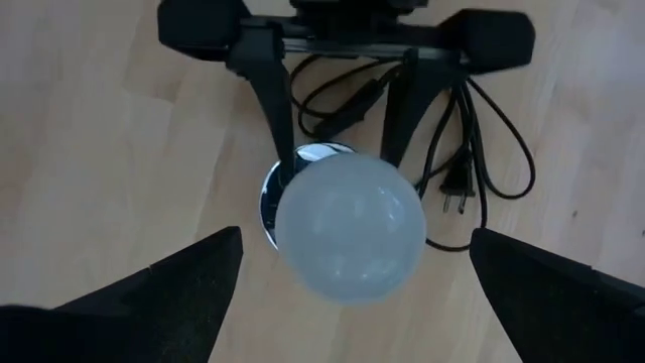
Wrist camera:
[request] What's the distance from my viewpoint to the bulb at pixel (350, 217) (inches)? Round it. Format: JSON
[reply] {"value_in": 5}
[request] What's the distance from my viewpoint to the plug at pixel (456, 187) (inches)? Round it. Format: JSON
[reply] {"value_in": 11}
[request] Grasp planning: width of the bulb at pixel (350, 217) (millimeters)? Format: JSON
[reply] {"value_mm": 56}
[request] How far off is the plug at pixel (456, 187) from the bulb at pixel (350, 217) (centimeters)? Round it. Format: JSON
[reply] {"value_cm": 18}
